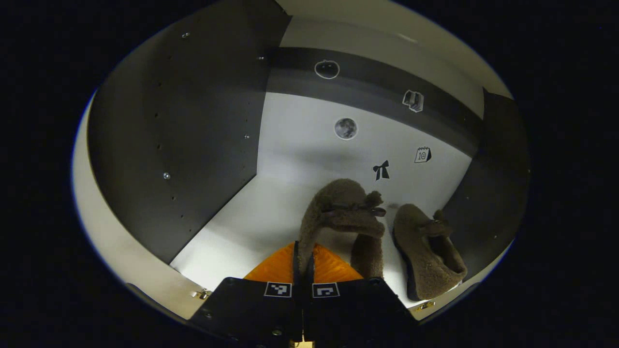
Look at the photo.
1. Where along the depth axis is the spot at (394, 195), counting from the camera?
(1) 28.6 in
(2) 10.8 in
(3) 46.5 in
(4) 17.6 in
2
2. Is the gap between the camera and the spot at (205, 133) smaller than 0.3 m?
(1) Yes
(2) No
1
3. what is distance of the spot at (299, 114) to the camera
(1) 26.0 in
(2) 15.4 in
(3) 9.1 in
3
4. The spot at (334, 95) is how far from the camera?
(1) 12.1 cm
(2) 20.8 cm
2
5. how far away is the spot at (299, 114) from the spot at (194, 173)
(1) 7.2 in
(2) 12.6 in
1
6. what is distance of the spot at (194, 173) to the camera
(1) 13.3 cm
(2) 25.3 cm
1
